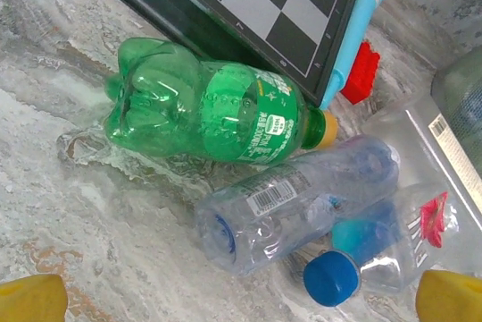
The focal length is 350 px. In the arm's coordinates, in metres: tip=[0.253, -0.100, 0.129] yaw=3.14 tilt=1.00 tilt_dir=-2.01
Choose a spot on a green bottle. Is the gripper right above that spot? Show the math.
Green bottle: at (212, 111)
Spot straight below the gripper: (118, 303)
Offset right in the picture ≈ 0.020 m
Offset up in the picture ≈ 0.092 m
Picture right, in the arm's axes = (cos(yaw), sin(yaw)) = (cos(3.14), sin(3.14)) = (-1.000, 0.002)
Picture up, in the arm's axes = (-sin(yaw), cos(yaw)) = (-0.002, -1.000)
Move = offset right × picture right + offset up × picture up = 0.020 × (-1.000, 0.002) + 0.092 × (-0.002, -1.000) = (-0.020, -0.092) m
New position = tip + move = (0.253, -0.100) + (-0.020, -0.092) = (0.233, -0.192) m
Distance to move = √((-0.020)² + (-0.092)²) = 0.094 m
Lined up (within 0.02 m)? 0.094 ≥ 0.02, so no
